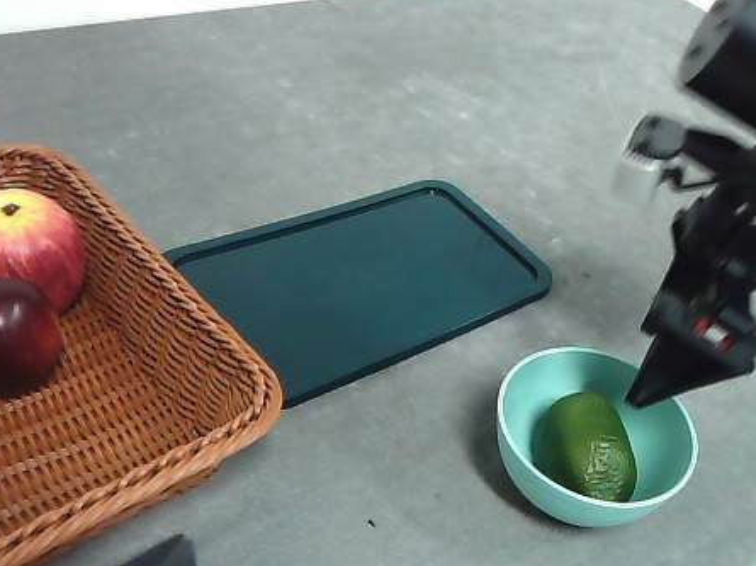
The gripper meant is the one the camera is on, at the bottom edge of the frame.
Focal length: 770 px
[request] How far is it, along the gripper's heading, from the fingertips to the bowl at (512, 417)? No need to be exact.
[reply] That'd be 0.33m.
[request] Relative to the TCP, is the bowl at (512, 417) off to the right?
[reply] Yes
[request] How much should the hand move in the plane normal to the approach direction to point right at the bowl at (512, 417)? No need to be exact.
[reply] The gripper should go 0.02m to the right and 0.13m down.
